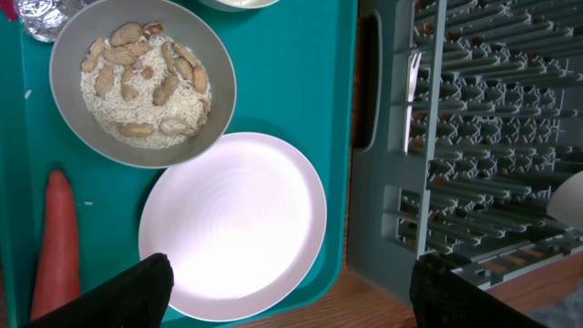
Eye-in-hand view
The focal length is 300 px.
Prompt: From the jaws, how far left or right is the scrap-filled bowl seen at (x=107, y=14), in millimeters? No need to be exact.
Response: left 125 mm

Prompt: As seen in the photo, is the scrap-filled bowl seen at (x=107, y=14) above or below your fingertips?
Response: above

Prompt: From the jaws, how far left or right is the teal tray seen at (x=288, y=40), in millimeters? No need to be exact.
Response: left 4 mm

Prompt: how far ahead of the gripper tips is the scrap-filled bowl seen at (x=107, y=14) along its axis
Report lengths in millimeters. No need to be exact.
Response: ~154 mm

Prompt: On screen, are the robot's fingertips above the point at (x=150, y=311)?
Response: yes

